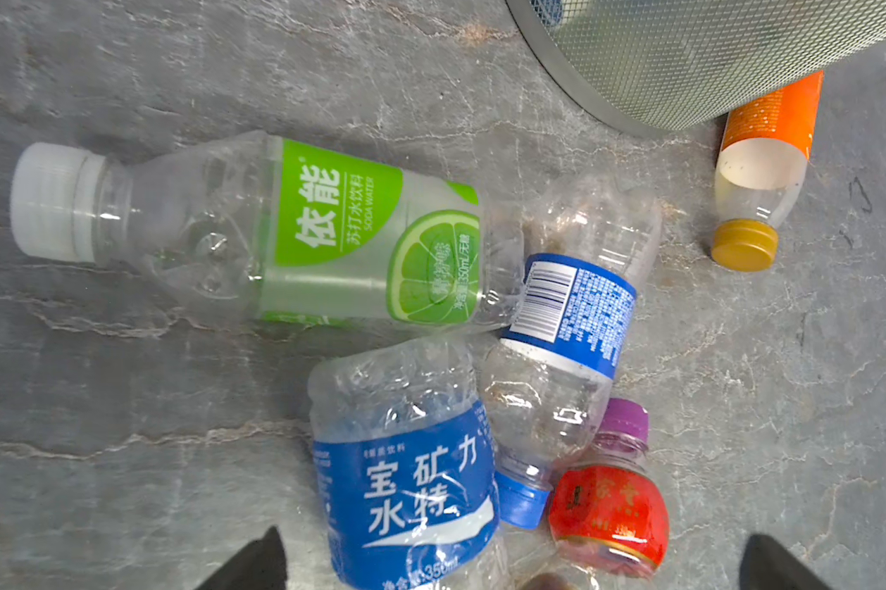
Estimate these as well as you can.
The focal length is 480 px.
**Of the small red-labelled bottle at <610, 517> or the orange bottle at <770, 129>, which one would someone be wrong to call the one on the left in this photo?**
the orange bottle

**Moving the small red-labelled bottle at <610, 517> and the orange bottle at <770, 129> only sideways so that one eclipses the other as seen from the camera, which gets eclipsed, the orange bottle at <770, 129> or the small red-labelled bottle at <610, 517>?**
the orange bottle

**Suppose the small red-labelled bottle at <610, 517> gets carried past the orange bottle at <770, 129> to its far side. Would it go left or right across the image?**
right

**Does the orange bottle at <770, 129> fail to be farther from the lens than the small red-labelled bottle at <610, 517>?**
no

